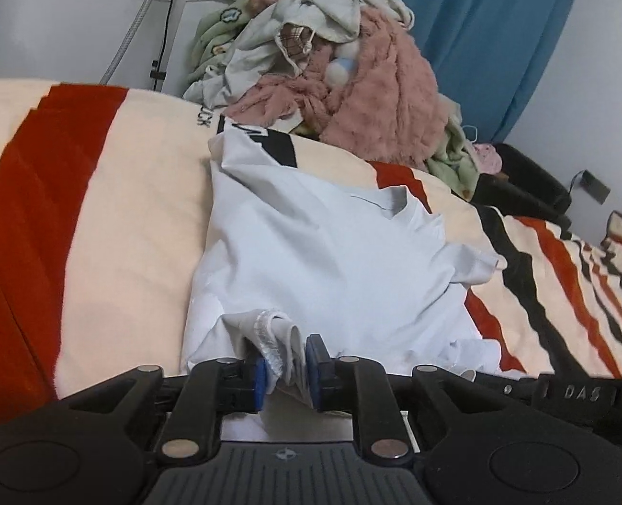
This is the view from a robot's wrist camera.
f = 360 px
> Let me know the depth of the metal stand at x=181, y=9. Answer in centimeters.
85.9 cm
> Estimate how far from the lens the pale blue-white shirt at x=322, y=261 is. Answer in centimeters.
20.5 cm
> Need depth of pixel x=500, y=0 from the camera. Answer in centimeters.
125.0 cm
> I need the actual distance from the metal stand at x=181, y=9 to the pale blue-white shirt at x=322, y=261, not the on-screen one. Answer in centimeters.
107.5 cm
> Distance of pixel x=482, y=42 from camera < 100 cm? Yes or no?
No
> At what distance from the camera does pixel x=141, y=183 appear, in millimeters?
249 mm
